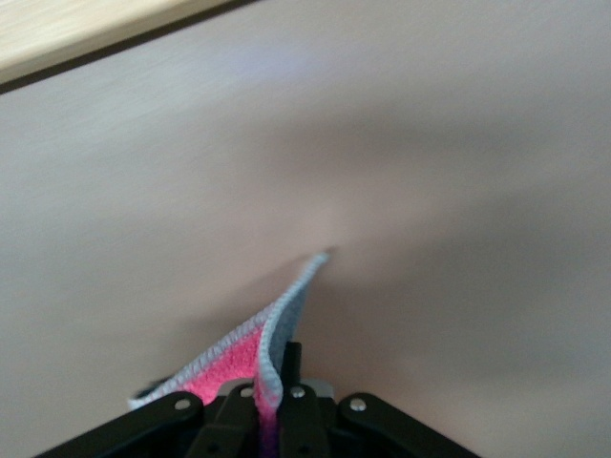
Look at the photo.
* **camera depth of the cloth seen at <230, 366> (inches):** 6.2
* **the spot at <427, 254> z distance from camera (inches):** 6.3
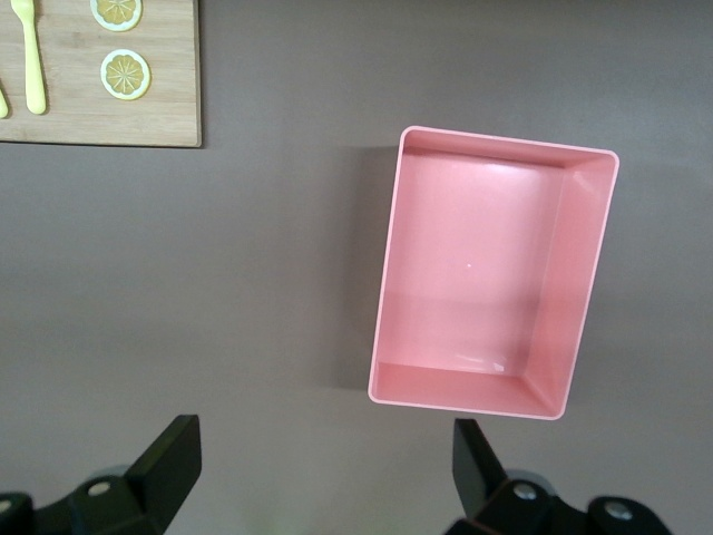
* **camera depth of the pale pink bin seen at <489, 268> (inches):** 23.0
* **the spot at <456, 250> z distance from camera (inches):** 22.9
